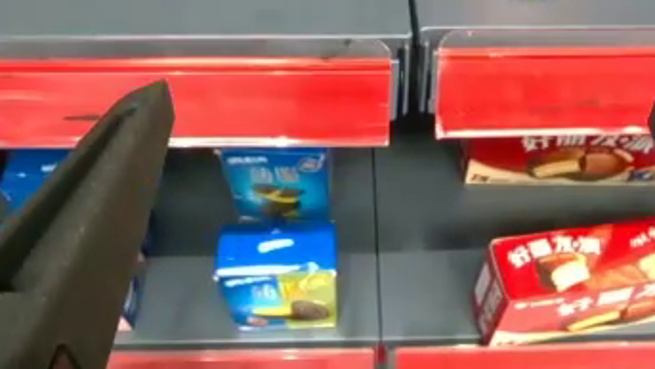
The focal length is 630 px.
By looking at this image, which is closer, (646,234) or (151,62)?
(151,62)

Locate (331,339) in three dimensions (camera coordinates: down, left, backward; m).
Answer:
(0.141, -0.003, -0.593)

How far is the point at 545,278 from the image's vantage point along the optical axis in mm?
514

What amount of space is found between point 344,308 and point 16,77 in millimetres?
405

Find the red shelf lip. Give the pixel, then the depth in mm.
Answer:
(585, 90), 262 mm

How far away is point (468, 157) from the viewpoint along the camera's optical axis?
64.9cm

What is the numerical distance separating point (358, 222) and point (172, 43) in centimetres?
40.7

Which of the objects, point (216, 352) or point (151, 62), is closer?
point (151, 62)

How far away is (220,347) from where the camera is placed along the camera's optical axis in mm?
594

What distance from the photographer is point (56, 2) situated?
287 mm

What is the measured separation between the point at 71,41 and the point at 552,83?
211 millimetres

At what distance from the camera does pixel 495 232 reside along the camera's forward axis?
2.110 ft

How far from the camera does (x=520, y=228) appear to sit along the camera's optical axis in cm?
64.4

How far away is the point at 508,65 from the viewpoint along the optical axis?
0.849 feet

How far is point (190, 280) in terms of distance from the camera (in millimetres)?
620

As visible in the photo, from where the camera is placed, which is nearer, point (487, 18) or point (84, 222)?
point (84, 222)

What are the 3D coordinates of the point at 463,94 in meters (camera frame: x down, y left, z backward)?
(-0.039, -0.059, -0.266)

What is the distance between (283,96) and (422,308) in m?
0.387
